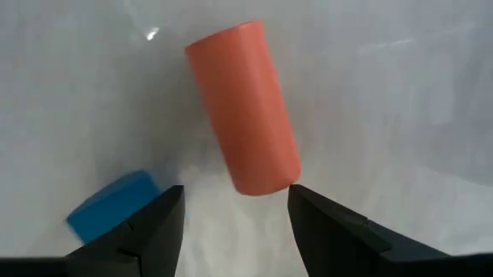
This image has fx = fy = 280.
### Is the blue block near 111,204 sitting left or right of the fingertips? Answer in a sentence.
For the blue block near 111,204, it's left.

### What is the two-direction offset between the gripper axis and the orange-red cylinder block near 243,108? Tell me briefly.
0.1 cm left and 3.5 cm up in the tool frame.

